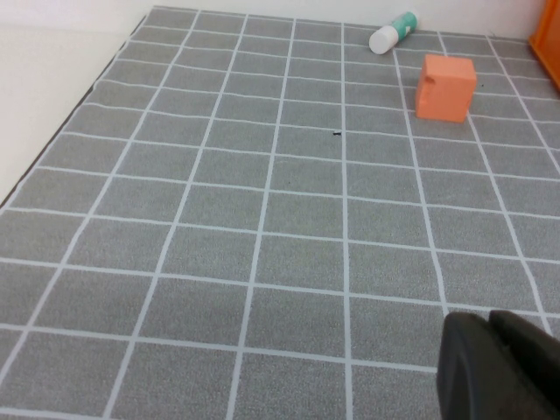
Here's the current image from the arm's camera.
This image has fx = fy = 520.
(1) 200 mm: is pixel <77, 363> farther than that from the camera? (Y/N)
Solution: Y.
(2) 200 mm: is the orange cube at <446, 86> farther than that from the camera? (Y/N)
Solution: Y.
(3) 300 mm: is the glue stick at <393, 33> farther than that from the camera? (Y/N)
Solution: Y.
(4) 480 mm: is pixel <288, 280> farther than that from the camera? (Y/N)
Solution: N.
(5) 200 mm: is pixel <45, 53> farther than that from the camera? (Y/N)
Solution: Y.
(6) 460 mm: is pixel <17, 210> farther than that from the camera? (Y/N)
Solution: N.
